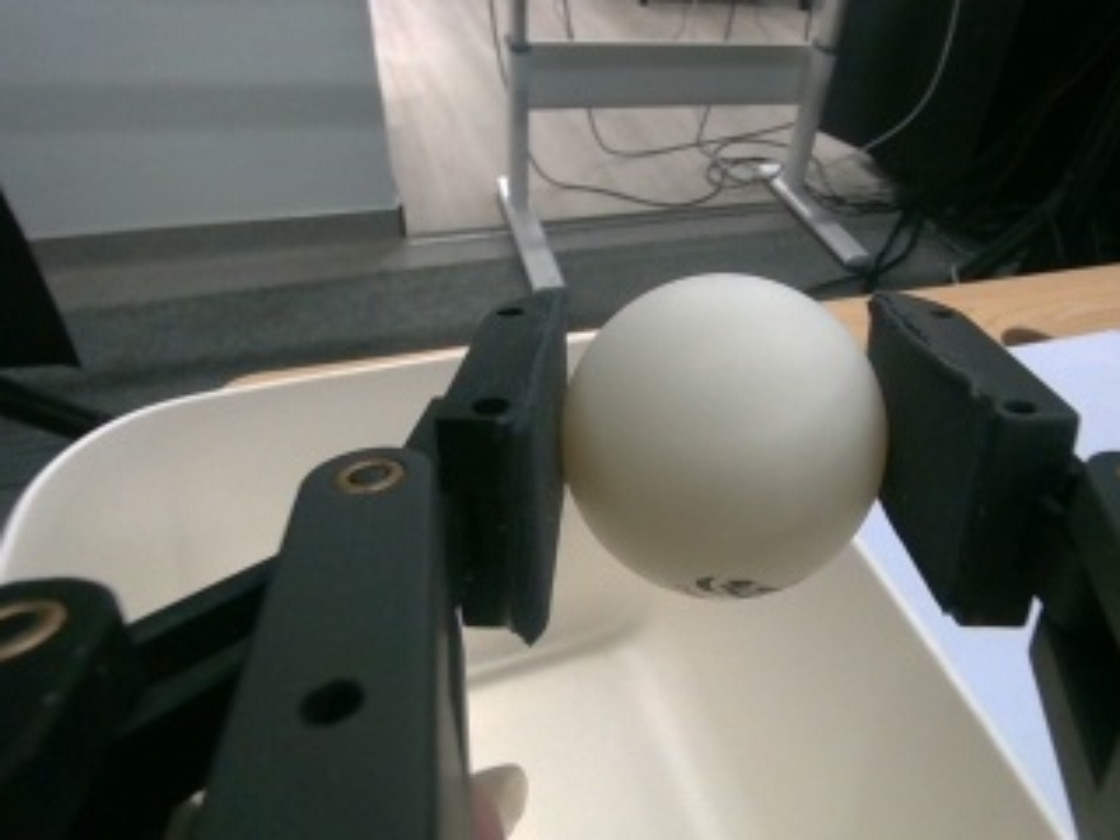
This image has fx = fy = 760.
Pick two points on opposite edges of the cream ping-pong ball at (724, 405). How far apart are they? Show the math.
True span: about 4.6 cm
Opposite edges: (724, 274), (724, 596)
Span in the image = 596 - 274 = 322 px
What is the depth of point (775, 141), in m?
2.480
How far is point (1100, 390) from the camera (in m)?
0.503
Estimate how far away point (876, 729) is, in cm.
18.8
